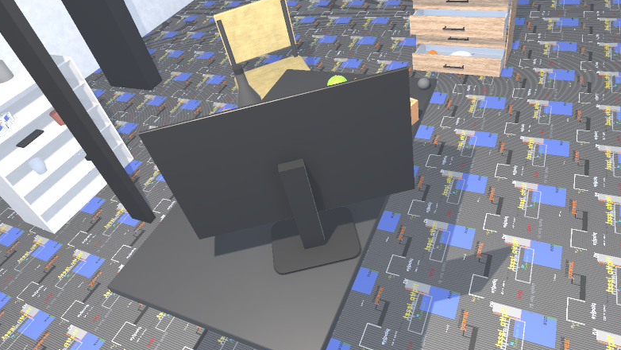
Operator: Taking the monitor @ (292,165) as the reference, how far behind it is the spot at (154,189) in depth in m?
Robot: 1.86 m
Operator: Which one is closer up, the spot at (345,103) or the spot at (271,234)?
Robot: The spot at (345,103)
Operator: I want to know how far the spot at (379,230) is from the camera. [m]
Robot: 2.21 m
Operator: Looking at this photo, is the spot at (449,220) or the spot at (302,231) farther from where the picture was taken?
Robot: The spot at (449,220)
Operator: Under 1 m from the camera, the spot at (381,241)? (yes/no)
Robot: No
